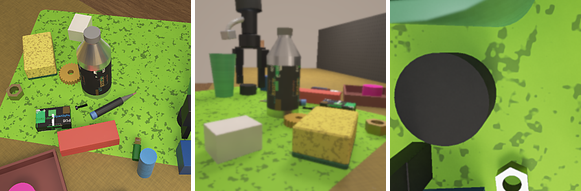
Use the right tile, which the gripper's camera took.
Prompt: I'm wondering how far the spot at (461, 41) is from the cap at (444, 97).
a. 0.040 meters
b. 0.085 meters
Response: a. 0.040 meters

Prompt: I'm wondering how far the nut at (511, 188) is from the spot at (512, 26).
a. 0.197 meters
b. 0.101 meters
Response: b. 0.101 meters

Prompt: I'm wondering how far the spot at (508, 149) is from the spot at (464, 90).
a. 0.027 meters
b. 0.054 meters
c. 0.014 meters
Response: b. 0.054 meters

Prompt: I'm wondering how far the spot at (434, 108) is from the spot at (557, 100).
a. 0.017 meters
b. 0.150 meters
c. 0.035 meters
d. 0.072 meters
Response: d. 0.072 meters

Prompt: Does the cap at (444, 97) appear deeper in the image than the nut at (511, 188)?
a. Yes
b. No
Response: b. No

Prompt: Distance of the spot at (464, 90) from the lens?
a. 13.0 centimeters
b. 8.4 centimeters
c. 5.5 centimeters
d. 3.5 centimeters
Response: a. 13.0 centimeters

